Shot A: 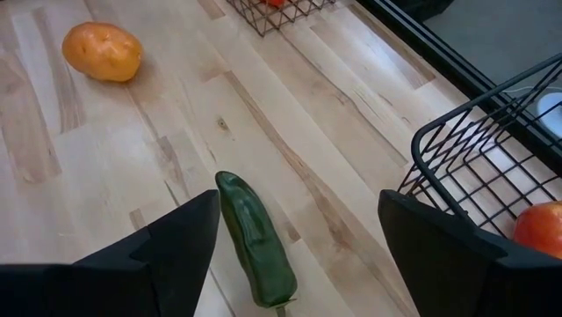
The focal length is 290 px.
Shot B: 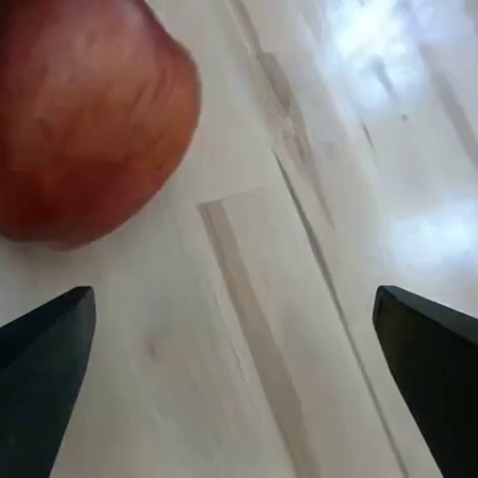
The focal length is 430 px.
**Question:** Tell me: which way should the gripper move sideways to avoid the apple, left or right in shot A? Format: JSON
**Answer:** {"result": "left"}

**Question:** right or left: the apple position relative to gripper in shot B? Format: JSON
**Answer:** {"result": "left"}

